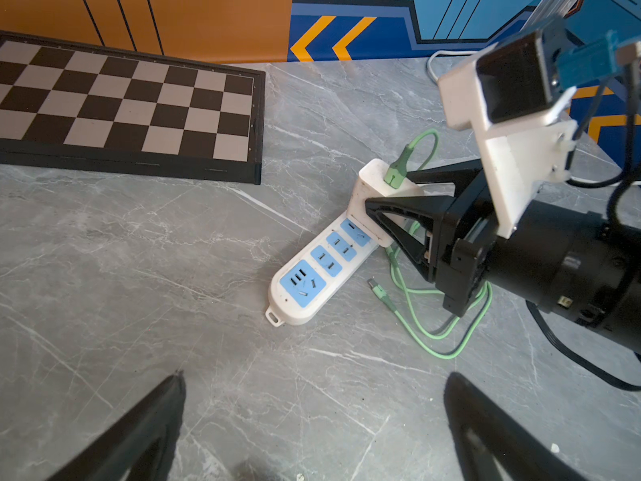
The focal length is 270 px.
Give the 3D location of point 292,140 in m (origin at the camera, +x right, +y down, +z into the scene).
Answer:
(-0.040, -0.132, 0.378)

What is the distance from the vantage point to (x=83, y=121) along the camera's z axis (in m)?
0.28

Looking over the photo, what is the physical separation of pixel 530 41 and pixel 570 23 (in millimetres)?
748

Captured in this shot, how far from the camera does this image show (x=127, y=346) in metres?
0.23

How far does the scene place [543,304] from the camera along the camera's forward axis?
16.3 cm

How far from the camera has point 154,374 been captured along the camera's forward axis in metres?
0.23

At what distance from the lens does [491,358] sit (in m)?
0.29

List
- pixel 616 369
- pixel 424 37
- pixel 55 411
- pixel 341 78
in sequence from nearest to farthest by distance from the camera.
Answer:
pixel 55 411, pixel 616 369, pixel 341 78, pixel 424 37

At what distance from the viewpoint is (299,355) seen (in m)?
0.26

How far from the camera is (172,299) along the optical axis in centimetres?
25.4

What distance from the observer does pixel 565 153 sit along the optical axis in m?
0.14

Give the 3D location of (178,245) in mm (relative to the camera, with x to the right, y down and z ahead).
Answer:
(-148, 5, 278)

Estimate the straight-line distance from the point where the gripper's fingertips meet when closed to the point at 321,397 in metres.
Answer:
0.17

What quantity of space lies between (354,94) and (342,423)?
0.44 m

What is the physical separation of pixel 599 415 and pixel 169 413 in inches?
16.44

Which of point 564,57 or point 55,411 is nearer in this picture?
point 564,57

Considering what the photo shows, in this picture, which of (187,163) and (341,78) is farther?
(341,78)

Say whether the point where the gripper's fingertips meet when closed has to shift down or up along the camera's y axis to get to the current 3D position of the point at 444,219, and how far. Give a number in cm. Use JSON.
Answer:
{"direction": "up", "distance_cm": 6.1}

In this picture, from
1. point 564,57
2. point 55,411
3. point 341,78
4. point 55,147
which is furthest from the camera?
point 341,78

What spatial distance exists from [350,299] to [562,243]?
7.20 inches

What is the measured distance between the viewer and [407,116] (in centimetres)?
45.8

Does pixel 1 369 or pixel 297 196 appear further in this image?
pixel 297 196

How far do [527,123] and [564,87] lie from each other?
0.058ft

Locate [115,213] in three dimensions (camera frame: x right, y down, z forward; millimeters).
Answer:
(-216, -27, 279)

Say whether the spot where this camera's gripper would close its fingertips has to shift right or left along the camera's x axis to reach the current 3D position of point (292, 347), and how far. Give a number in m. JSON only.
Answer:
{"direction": "left", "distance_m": 0.026}

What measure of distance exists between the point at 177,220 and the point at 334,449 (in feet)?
0.84

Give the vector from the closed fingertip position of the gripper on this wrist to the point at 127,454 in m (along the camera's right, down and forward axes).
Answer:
(-0.044, -0.001, -0.032)
